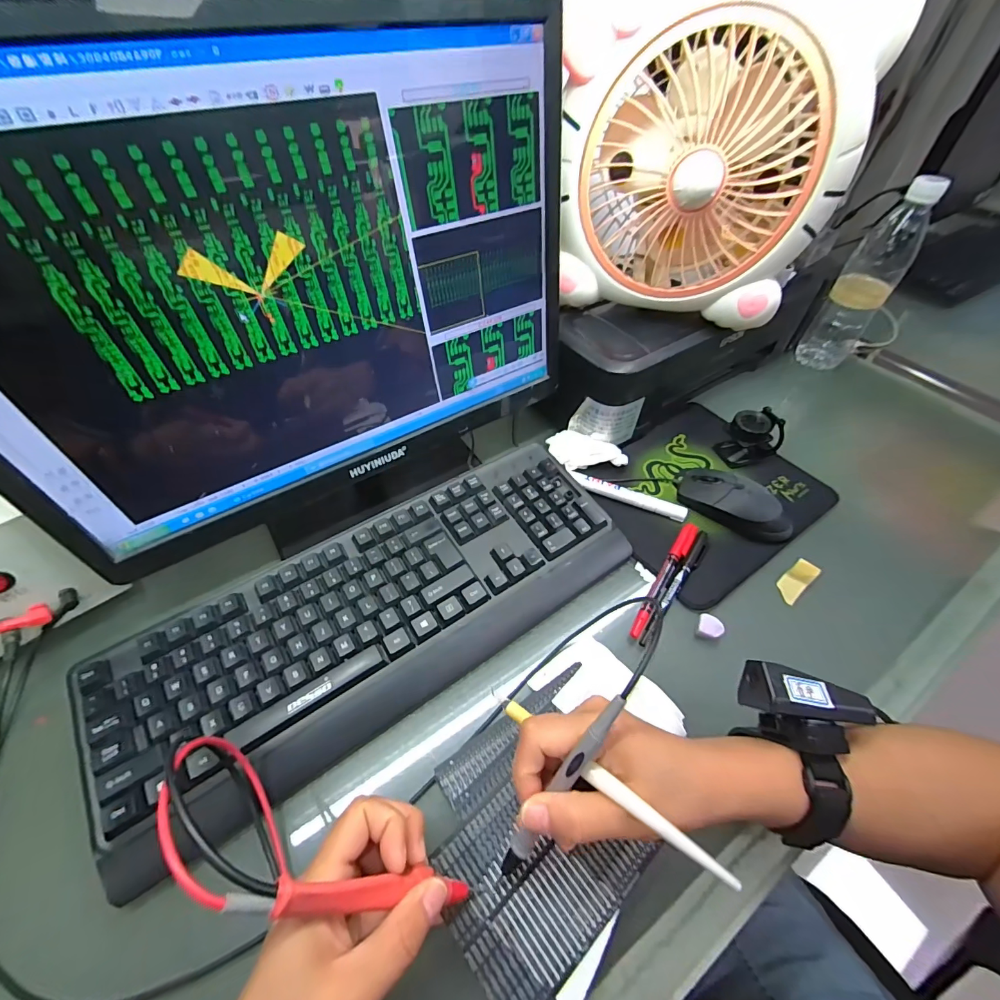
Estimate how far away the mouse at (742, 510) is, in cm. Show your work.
Opposite edges: (679, 474), (793, 532)
Real size ≈ 13.4 cm
Size in pixels = sqrt((793 - 679)^2 + (532 - 474)^2) = 128 px
Focal length ≈ 420 px
Distance from the camera = focal length * real size / size in pixels = 420 * 13.4 / 128 = 44.0 cm
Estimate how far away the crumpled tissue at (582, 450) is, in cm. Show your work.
Opposite edges: (548, 451), (617, 446)
Real size ≈ 8.1 cm
Size in pixels = sqrt((617 - 548)^2 + (451 - 446)^2) = 69 px
Distance from the camera = focal length * real size / size in pixels = 420 * 8.1 / 69 = 49.3 cm
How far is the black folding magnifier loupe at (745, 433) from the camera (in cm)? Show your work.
Opposite edges: (714, 445), (781, 445)
Real size ≈ 8.0 cm
Size in pixels = 781 - 714 = 67 px
Distance from the camera = focal length * real size / size in pixels = 420 * 8.0 / 67 = 50.1 cm
